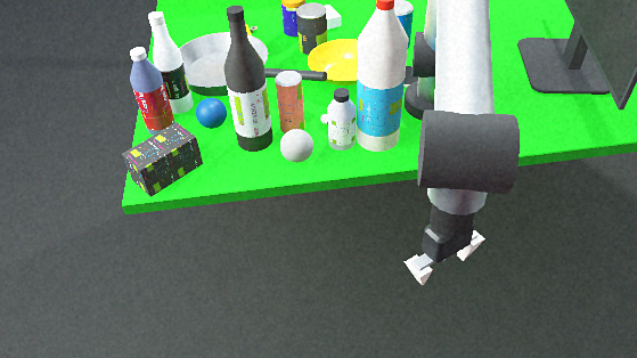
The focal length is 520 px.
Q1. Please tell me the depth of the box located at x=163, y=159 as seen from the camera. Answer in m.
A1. 0.969

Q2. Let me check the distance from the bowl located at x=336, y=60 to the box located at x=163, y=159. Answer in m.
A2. 0.528

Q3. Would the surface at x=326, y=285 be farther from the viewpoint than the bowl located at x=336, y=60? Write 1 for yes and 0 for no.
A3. 1

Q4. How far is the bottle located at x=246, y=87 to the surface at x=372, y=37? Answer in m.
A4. 0.245

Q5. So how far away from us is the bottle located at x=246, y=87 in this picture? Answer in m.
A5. 0.959

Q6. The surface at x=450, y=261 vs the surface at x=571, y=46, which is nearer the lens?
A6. surface at x=571, y=46

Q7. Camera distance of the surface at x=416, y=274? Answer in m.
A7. 0.705

